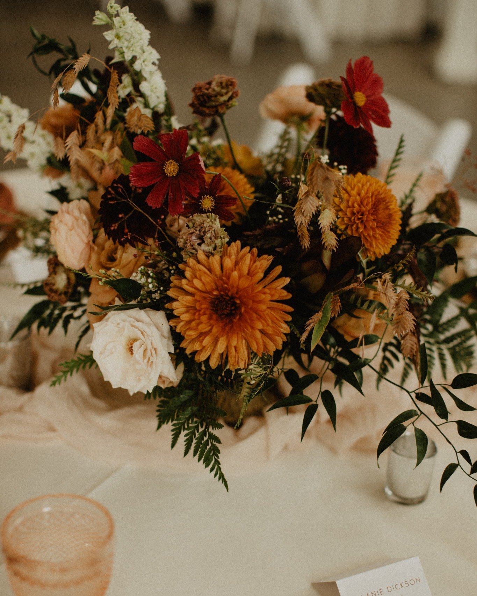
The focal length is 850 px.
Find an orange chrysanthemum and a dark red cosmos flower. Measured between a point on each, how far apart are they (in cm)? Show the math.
Orange chrysanthemum: at (229, 307), depth ≈ 71.6 cm
Dark red cosmos flower: at (167, 170), depth ≈ 74.5 cm
Difference in the image plane ≈ 13.2 cm
Depth difference = 74.5 - 71.6 = 2.9 cm
Straight-line distance = √(difference in the image plane² + depth difference²) = √(13.2² + 2.9²) = 13.5 cm
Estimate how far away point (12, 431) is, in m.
0.918
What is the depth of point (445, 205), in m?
0.938
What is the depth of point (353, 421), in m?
0.934
